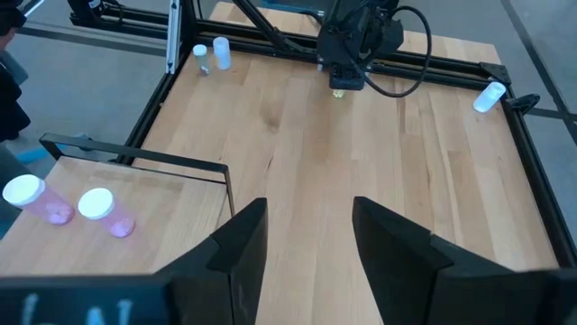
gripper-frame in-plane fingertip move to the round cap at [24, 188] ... 23.8 cm left / 5.5 cm down.
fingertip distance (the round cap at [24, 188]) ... 27.5 cm.
